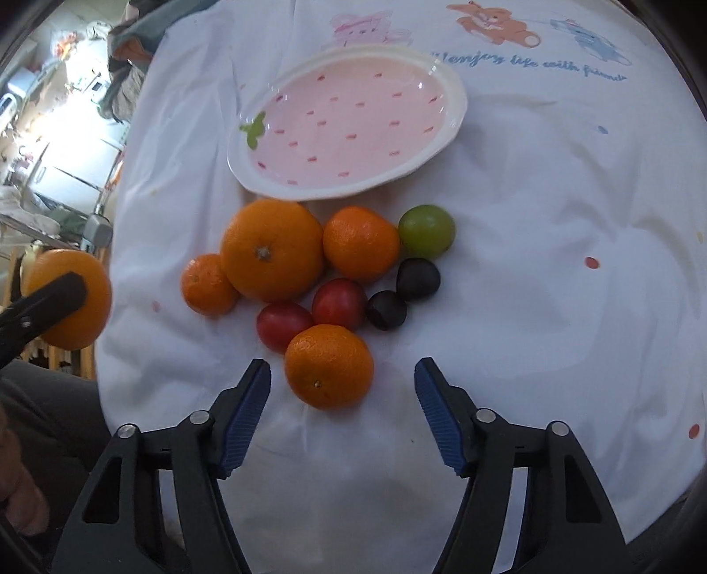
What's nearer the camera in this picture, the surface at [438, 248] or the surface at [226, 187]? the surface at [438, 248]
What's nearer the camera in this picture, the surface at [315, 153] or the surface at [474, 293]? the surface at [474, 293]
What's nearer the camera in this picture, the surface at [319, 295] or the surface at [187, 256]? the surface at [319, 295]
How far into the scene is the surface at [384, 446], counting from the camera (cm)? approximately 11.8 cm
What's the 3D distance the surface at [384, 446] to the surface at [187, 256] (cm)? approximately 19.6 cm
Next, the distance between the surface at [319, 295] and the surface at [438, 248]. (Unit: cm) approximately 6.9 cm
